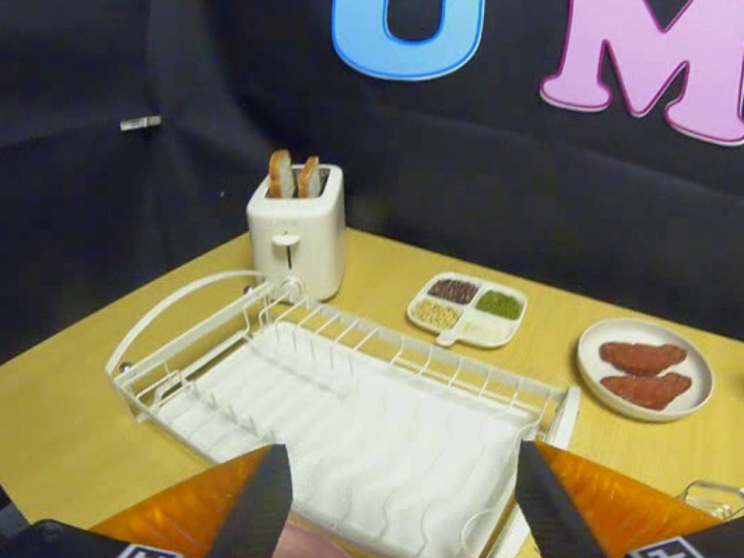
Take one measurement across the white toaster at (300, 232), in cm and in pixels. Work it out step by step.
Physical span ≈ 12.3 cm
Edges: (249, 234), (342, 231)
Span in pixels = √((342 - 249)² + (234 - 231)²) = 93 px
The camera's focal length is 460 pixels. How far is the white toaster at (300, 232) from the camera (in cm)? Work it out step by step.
Depth = focal length · physical span / span in pixels = 460 · 12.3 / 93 = 60.8 cm
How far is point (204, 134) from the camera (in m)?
0.88
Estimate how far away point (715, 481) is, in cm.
37.5
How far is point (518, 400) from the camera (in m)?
0.48
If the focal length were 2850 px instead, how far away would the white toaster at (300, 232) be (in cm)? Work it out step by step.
Depth = focal length · physical span / span in pixels = 2850 · 12.3 / 93 = 376.9 cm
